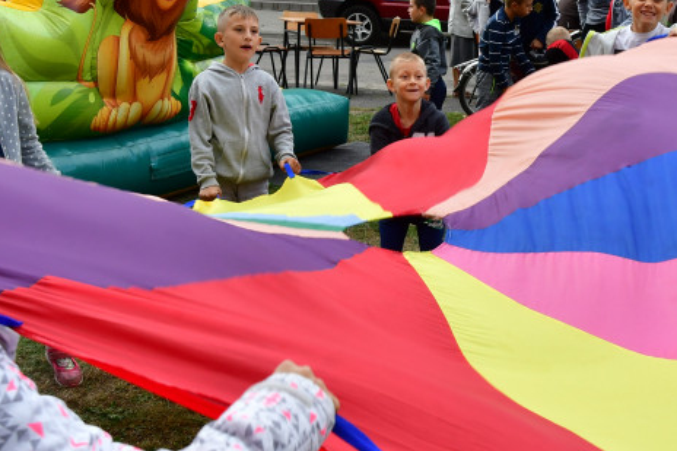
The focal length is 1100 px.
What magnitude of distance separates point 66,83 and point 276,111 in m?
2.39

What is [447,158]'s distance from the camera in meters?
4.60

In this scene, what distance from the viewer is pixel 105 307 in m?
2.34

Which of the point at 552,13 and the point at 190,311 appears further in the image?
the point at 552,13

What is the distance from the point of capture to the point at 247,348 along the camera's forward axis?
7.45ft

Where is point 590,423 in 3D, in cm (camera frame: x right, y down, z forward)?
(59, 47, 258)

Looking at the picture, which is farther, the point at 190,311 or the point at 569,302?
the point at 569,302

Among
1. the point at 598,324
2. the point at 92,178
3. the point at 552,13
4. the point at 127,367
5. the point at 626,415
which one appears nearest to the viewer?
the point at 127,367

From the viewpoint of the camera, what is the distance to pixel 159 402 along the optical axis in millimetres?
4892

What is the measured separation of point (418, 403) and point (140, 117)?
563 centimetres

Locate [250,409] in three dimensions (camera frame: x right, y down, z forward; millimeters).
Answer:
(-117, 249, 1559)

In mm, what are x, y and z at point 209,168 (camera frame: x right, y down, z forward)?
(-573, -261, 5075)

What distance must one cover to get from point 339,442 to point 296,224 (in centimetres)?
187

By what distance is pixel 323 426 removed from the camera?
5.44ft

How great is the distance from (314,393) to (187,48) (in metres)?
6.74

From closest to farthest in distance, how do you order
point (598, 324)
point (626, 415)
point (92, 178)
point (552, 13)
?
point (626, 415) < point (598, 324) < point (92, 178) < point (552, 13)

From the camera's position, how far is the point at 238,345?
7.44ft

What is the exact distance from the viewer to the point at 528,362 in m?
2.92

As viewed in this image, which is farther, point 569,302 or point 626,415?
point 569,302

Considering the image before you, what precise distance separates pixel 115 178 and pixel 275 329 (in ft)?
15.8

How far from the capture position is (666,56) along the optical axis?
4.65 m

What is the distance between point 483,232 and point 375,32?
13.0m

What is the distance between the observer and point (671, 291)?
132 inches
